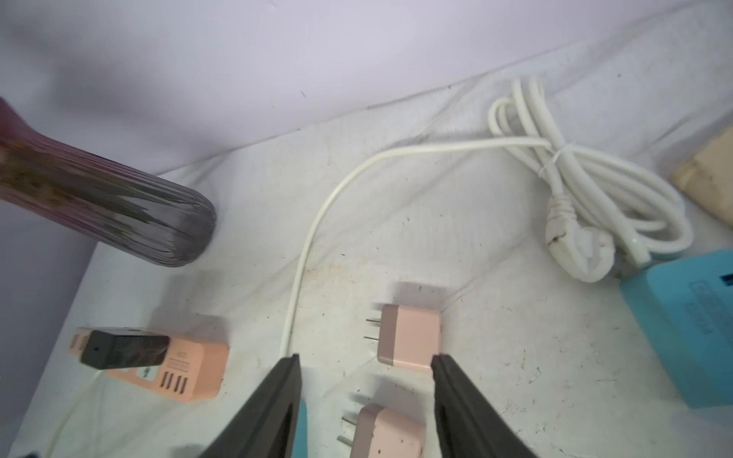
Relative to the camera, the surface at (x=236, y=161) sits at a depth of forty centimetres.
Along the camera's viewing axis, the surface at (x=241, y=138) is thirty-eight centimetres out.
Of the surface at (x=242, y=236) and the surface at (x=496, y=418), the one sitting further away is the surface at (x=242, y=236).
